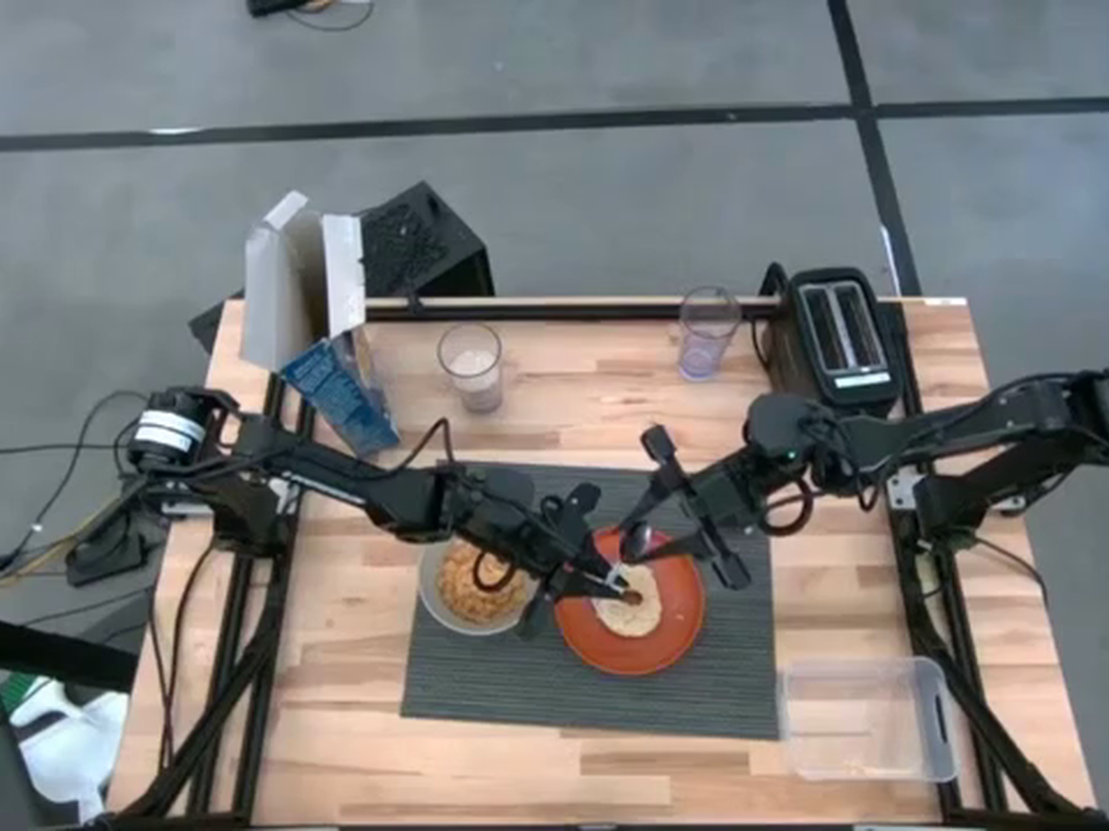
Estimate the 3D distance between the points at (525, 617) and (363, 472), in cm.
22.4
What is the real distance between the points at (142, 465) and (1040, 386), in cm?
82.2
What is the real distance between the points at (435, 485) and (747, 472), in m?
0.329
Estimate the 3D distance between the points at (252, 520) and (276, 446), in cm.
25.4
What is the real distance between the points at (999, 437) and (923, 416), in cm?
6.8
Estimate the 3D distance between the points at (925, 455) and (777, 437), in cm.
16.7
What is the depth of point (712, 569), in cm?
76.4
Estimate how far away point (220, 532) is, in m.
0.888
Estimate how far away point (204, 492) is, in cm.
79.2
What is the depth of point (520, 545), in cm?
79.2
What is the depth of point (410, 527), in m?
0.774
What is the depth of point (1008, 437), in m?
0.681
